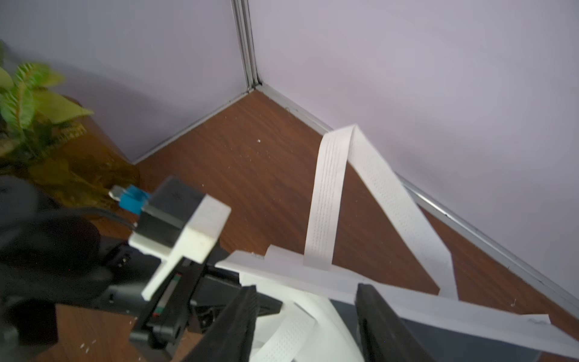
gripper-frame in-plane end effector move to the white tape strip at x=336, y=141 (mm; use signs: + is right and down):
(31, -37)
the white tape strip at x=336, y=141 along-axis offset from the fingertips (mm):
116
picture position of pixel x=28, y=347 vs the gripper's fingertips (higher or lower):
lower
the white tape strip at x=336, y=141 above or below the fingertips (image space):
above
